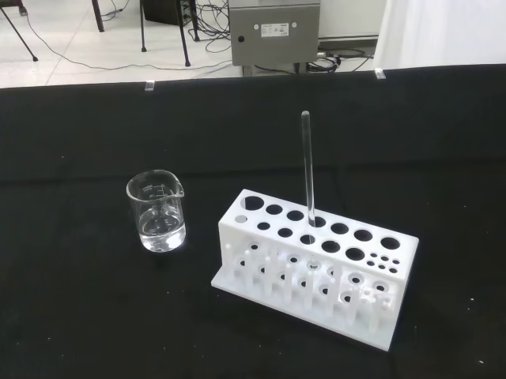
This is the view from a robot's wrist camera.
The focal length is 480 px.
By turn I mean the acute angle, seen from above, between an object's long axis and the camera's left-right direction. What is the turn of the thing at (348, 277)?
26°
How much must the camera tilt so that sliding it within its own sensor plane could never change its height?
50°
